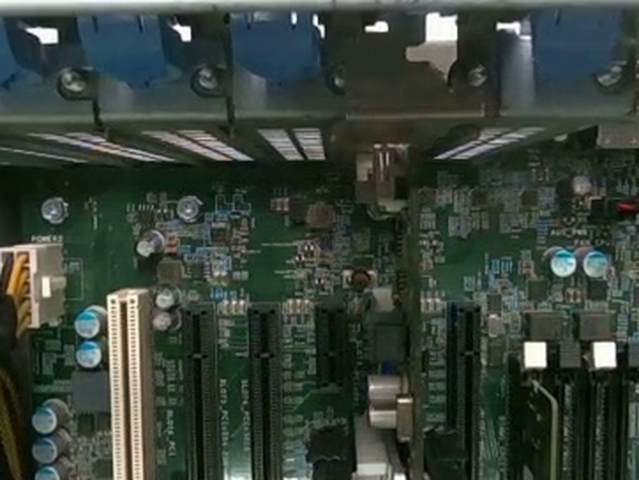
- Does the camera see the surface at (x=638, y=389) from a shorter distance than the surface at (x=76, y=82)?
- no
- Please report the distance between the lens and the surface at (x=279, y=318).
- The depth is 215 mm.
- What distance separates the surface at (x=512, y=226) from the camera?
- Looks like 212 mm.
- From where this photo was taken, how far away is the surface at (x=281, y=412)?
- 216 mm.
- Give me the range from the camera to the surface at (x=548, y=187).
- Approximately 212 mm.
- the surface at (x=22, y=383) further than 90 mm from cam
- yes
